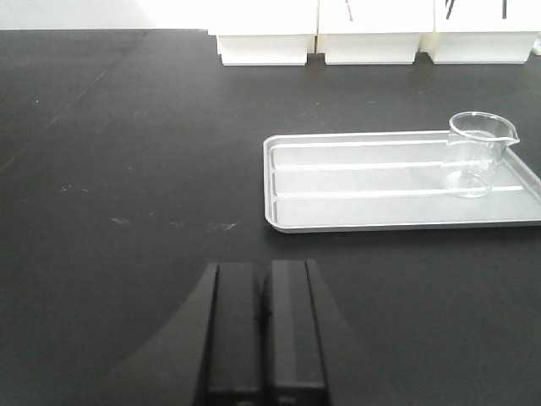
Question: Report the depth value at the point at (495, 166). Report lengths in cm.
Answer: About 35.3cm.

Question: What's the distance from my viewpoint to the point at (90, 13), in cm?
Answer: About 82.0cm.

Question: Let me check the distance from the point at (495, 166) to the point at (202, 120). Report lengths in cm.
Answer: About 31.5cm.

